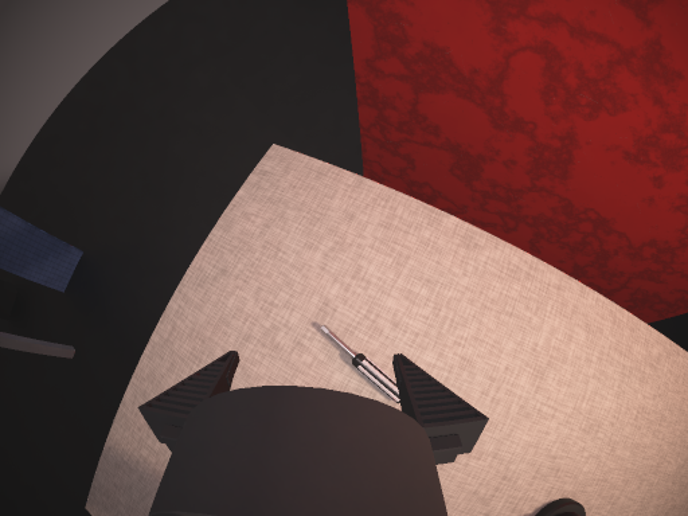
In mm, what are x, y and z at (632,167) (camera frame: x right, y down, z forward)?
(547, -172, 383)

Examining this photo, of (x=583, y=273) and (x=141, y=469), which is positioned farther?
(x=583, y=273)

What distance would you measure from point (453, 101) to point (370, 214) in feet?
1.134

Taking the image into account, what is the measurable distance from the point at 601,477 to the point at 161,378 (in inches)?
25.15

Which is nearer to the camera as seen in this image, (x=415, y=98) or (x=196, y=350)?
(x=196, y=350)

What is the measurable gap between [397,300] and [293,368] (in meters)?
0.148

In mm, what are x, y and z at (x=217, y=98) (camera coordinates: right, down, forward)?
(-847, -1062, 1743)

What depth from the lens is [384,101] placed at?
2.089 ft

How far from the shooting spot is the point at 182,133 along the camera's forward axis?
65.84 inches

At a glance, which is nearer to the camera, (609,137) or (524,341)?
(524,341)

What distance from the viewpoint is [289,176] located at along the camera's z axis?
43.1 cm

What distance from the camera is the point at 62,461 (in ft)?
3.420

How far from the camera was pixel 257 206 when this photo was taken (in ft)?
1.381

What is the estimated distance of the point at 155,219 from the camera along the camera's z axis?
147.5cm

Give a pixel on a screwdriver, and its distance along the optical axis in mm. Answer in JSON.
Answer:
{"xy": [367, 367], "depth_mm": 321}

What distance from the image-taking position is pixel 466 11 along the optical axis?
0.344 metres

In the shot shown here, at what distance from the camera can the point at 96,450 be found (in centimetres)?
107.4

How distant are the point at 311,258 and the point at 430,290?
15.4 cm
